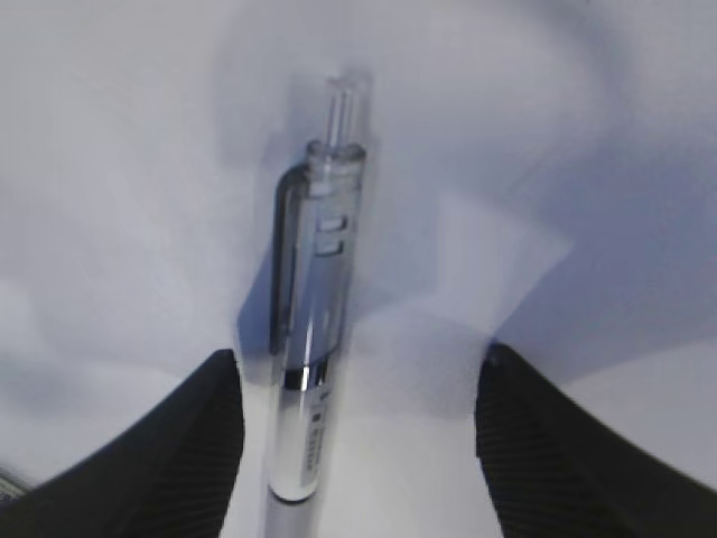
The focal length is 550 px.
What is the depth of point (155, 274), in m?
0.119
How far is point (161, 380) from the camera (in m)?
0.131
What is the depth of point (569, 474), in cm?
7.4
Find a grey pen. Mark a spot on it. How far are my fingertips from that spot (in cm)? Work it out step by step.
Where the fingertips would meet: pixel (355, 362), depth: about 12.1 cm
Grey pen: pixel (319, 191), depth: about 9.8 cm
Ahead = object depth - fingertip depth = 9.8 - 12.1 = -2.3 cm
Right of the fingertips: about -0.6 cm
Down from the fingertips: about -3.5 cm
Distance = sqrt(ahead^2 + right^2 + down^2) = sqrt((-2.3)^2 + (-0.6)^2 + (-3.5)^2) = 4.2 cm
